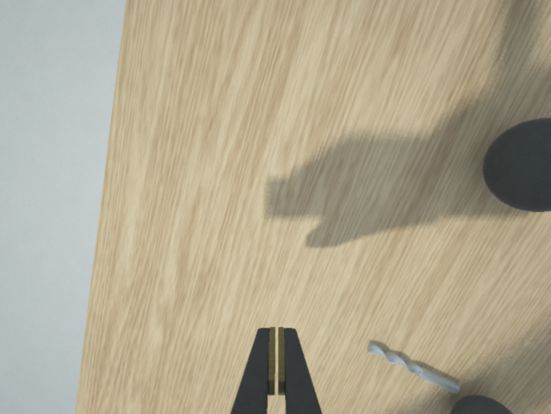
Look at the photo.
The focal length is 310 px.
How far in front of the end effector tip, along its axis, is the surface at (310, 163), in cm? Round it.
6
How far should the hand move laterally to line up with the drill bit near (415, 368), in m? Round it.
0.09 right
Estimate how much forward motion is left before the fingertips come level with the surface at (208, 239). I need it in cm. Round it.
6
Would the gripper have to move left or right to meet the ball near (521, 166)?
right
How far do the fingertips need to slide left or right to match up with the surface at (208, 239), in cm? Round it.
4 left
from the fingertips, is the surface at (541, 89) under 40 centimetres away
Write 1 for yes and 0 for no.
1
